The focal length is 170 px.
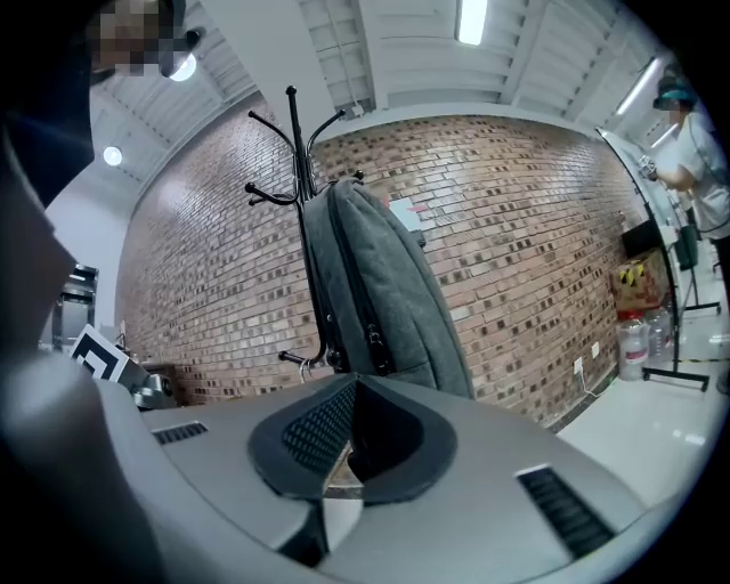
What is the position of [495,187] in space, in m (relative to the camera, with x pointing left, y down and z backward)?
(-0.833, -0.650, -0.844)

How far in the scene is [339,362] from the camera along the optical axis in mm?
162

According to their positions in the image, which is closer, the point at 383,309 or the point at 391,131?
the point at 383,309

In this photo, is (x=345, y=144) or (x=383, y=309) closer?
(x=383, y=309)

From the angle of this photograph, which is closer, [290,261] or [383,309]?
[383,309]

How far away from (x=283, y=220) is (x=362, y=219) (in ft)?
3.442

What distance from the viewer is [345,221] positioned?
0.519ft

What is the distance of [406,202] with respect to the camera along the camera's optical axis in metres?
0.894

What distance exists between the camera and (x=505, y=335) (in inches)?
28.50

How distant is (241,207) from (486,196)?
1712 mm

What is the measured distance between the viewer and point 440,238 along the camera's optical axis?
2.745ft

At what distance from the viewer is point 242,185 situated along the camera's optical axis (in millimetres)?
1142

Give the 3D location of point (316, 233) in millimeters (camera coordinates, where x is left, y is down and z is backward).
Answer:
(51, -60, -174)

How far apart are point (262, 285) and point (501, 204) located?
152.4cm

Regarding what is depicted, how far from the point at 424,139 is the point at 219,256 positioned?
1717 millimetres

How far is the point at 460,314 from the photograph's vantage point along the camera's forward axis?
0.770 m

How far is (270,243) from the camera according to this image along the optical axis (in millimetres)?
980
